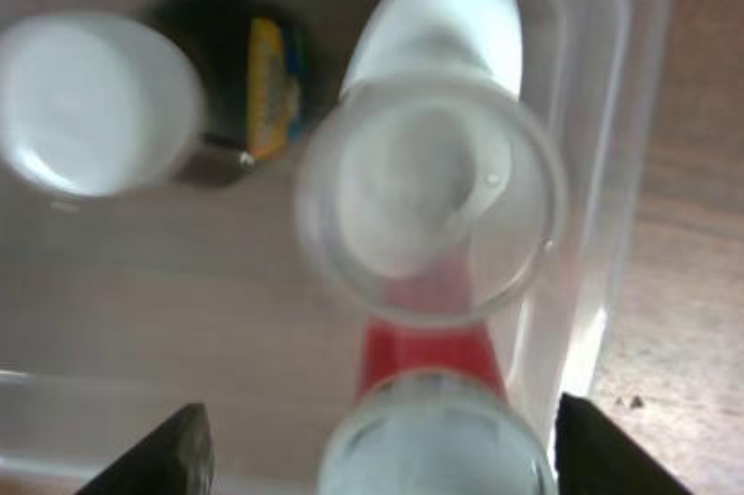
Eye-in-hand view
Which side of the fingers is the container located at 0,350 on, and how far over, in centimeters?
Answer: Looks like 16.1 centimeters left.
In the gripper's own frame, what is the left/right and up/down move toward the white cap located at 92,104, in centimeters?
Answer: It's 4.3 centimeters left and 4.9 centimeters up.
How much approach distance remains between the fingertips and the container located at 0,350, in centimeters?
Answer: About 13.7 centimeters.
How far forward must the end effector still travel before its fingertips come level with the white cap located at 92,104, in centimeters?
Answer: Around 2.1 centimeters to go.
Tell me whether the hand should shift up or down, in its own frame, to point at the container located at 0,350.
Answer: It's down in the gripper's frame.
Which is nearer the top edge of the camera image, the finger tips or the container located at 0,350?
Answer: The container located at 0,350 is nearer the top of the camera image than the finger tips.
